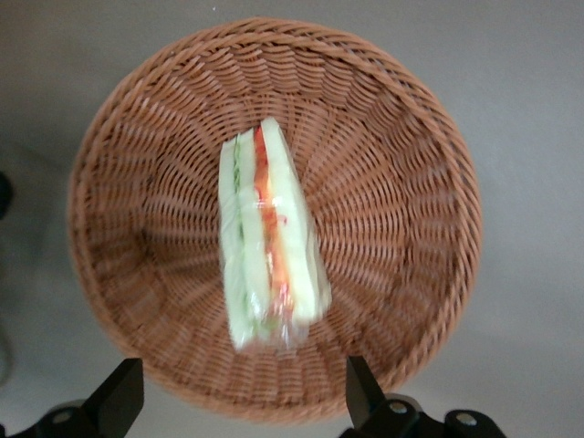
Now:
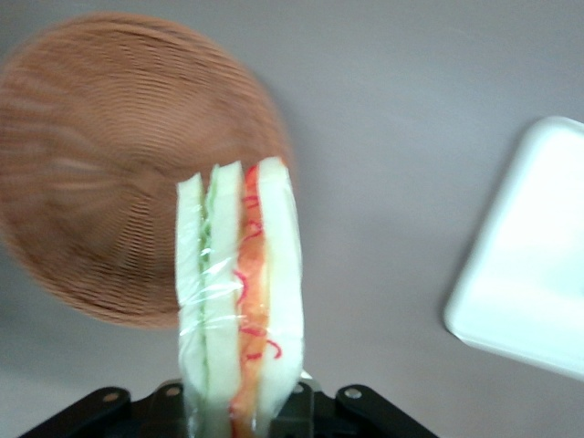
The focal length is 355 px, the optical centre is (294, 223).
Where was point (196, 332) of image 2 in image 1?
moved
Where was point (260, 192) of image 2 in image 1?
moved
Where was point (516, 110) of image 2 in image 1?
out of view
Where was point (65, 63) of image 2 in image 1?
[198, 81]
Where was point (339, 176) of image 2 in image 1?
[519, 245]
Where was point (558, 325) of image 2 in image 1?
out of view
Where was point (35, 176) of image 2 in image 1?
[137, 219]
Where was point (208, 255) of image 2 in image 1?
moved
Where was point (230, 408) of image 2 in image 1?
moved
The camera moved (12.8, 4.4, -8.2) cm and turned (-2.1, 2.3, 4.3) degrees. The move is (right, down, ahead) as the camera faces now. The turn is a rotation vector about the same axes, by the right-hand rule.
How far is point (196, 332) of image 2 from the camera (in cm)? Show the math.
Match in image 1: it moved, so can't triangulate
Depth by eye ≈ 10.7 cm
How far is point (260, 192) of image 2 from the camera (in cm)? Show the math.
Match in image 1: it moved, so can't triangulate
Depth by eye ≈ 12.2 cm
